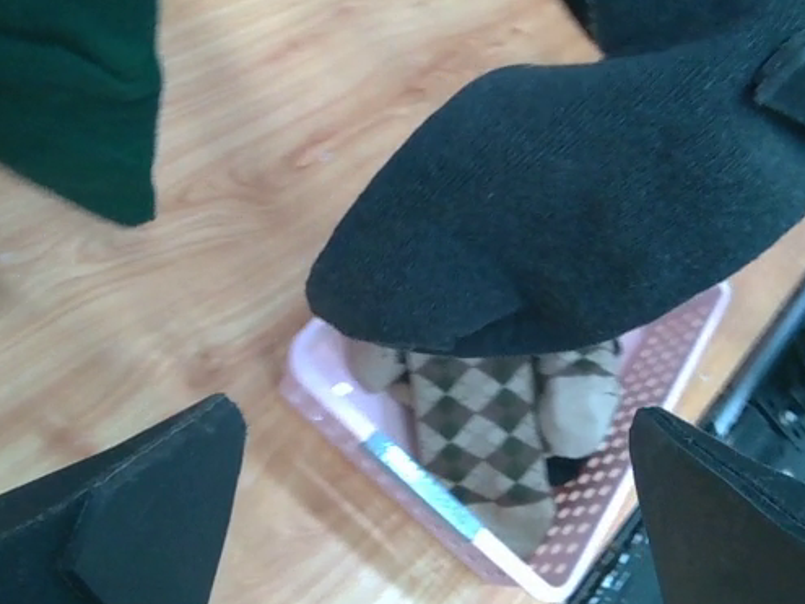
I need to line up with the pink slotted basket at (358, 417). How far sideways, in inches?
Left: 1.7 inches.

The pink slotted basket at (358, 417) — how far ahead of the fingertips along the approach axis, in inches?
4.7 inches.

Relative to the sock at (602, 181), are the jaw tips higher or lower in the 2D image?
Lower.

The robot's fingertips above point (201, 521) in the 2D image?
Yes.

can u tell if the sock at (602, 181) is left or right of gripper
Right.

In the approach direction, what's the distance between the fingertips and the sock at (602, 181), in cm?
5.0 centimetres.

